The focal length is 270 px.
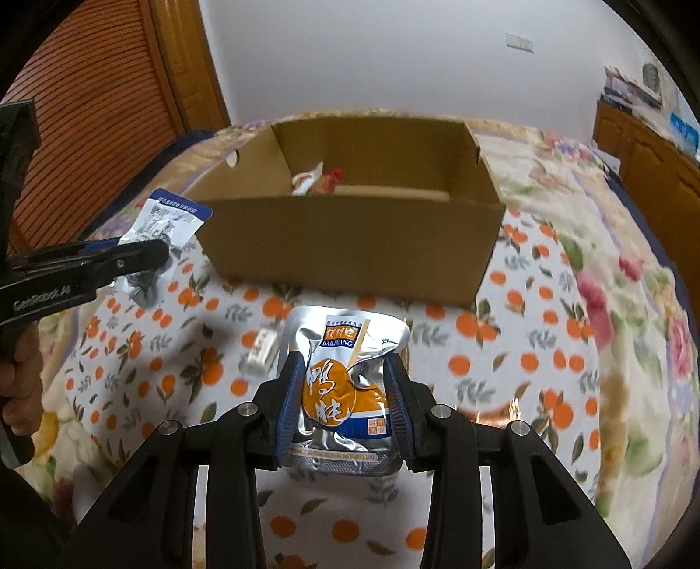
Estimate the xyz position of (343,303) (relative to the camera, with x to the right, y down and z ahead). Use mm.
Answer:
(1, 14, 281)

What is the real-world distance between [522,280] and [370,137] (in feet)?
0.96

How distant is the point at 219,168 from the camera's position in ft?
0.95

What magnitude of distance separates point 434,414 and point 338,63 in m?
1.81

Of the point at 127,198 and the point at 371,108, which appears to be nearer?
the point at 127,198

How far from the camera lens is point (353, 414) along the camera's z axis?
102 millimetres

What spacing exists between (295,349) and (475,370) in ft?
0.57

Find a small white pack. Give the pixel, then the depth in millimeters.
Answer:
(263,350), 238 millimeters

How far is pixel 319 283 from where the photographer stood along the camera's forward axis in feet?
0.94

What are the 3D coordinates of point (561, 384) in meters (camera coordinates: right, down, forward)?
(0.211, 0.091, 0.185)

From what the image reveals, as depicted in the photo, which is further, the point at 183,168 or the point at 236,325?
the point at 183,168

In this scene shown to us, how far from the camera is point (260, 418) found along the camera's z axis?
2.92 inches

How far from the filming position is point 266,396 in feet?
0.29

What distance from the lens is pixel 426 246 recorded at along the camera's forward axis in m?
0.21

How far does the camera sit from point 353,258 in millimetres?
241

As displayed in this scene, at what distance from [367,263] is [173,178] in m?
0.63

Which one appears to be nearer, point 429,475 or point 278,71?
point 429,475

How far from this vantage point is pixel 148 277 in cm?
14.9
